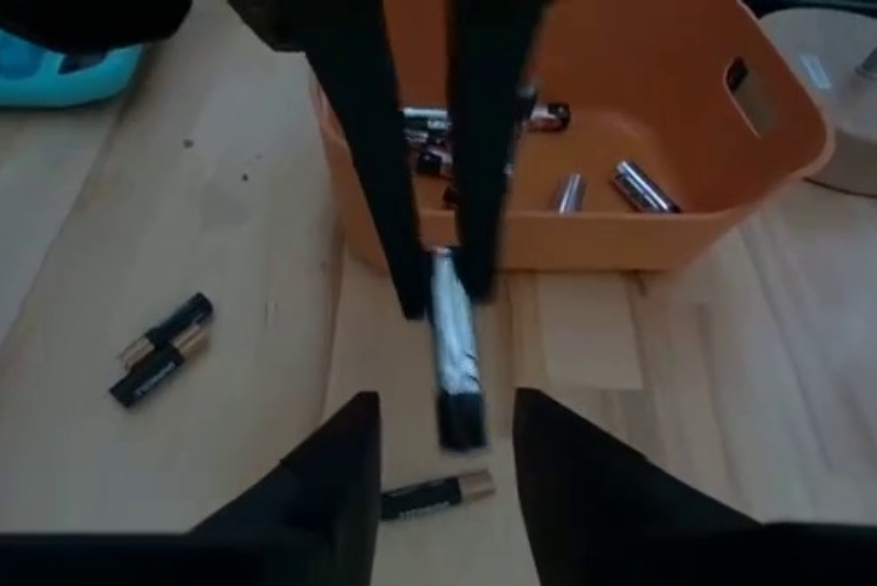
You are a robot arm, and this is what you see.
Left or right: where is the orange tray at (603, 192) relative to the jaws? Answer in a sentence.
To center on the orange tray at (603, 192), the arm must translate right.
